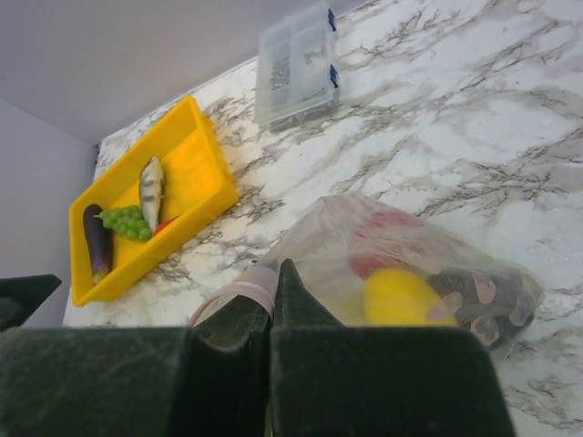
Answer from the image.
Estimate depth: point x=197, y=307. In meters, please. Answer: 0.562 meters
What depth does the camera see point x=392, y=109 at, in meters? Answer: 0.498 meters
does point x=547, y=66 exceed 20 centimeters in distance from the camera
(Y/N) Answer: Y
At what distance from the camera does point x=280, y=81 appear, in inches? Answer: 23.3 inches
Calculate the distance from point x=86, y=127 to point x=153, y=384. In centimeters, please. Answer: 102.1 centimeters
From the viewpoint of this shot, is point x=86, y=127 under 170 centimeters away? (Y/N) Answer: Y
